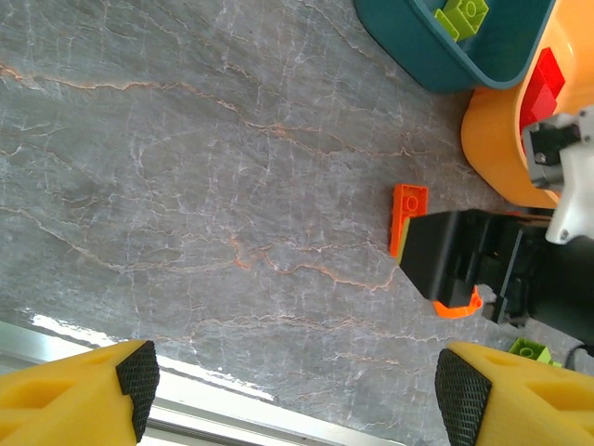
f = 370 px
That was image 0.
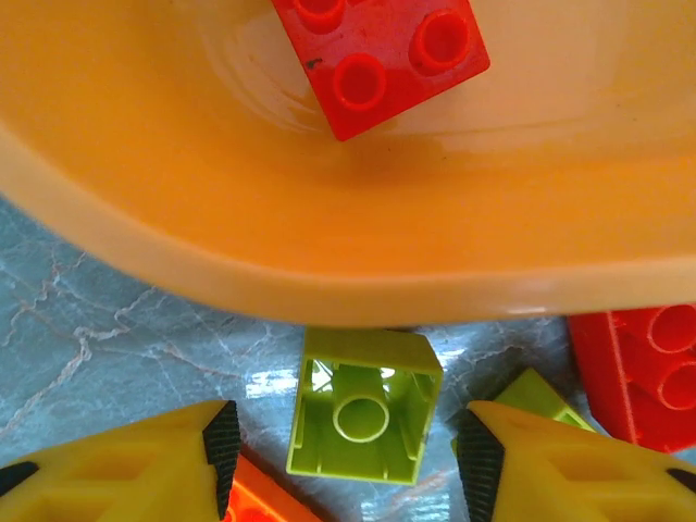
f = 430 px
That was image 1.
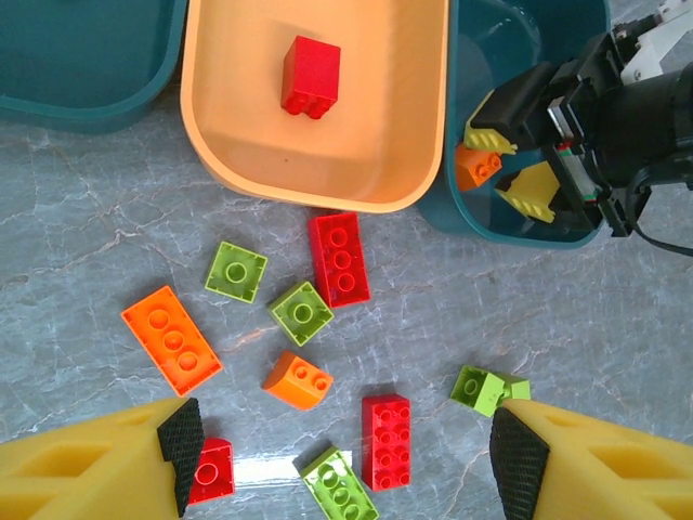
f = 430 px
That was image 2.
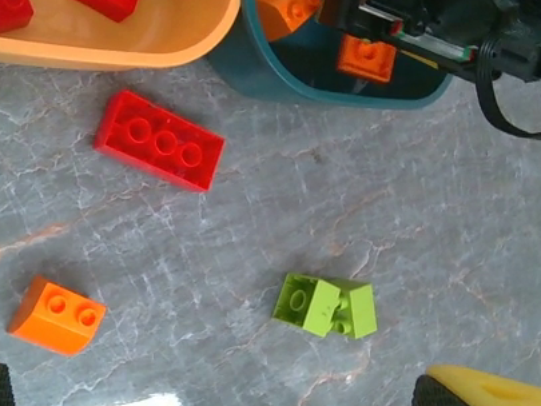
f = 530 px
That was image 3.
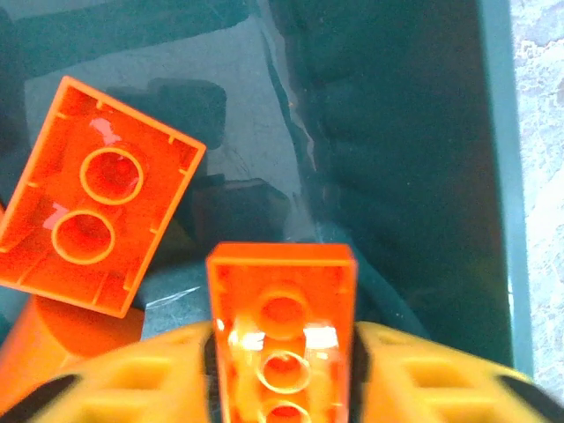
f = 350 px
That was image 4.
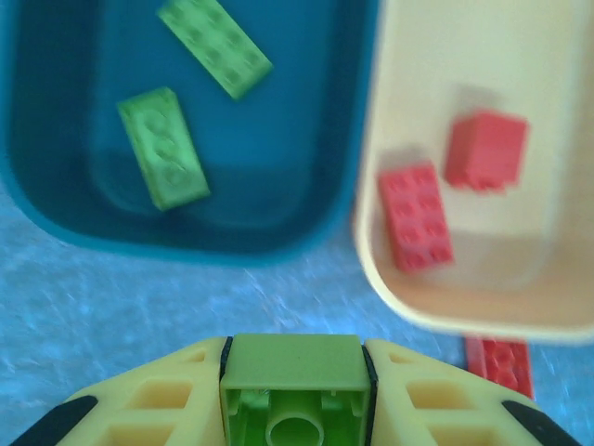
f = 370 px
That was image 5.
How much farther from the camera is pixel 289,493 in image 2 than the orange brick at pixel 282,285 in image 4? 222 mm
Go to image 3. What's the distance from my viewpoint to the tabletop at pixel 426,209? approx. 426 mm
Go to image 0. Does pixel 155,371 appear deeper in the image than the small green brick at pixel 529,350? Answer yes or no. no
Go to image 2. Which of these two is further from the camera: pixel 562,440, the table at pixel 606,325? the table at pixel 606,325
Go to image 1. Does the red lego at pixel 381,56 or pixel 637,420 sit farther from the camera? pixel 637,420
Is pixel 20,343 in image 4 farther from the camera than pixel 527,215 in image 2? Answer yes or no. no
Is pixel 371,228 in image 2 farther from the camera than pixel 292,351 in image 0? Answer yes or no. yes
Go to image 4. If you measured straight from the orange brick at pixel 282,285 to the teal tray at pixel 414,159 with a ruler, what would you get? approx. 41 mm
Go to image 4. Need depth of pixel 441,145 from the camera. approx. 66 mm
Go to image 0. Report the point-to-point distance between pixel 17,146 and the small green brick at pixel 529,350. approx. 509 mm
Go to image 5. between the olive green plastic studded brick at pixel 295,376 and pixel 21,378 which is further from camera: pixel 21,378
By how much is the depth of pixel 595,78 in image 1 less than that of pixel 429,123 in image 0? 245 mm
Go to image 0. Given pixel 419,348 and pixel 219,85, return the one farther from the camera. pixel 419,348
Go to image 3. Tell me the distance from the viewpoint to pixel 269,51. approx. 250 mm
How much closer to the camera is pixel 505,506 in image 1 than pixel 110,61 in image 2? 193 mm
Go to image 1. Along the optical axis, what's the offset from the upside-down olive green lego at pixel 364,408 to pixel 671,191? approx. -34 mm
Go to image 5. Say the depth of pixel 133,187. approx. 225 mm
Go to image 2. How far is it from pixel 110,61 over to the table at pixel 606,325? approx. 491 mm
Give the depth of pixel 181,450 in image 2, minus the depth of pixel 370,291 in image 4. -31 mm
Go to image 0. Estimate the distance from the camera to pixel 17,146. approx. 197 mm
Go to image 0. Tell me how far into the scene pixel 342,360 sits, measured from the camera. approx. 310 mm
